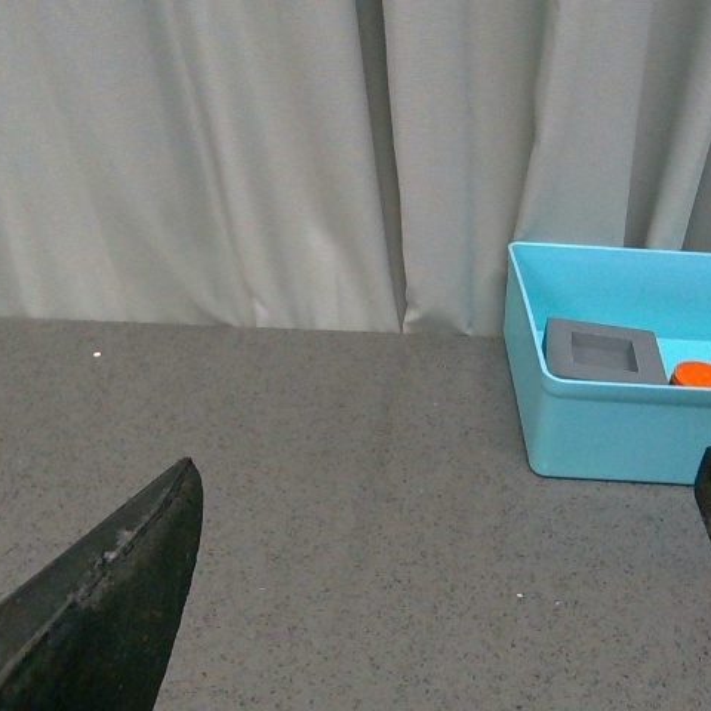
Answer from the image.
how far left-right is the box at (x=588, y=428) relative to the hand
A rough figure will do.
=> 5 inches to the right
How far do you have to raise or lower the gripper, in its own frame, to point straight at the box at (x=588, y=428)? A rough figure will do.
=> 7 inches down
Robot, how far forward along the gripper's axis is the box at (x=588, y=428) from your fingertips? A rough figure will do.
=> Approx. 11 inches
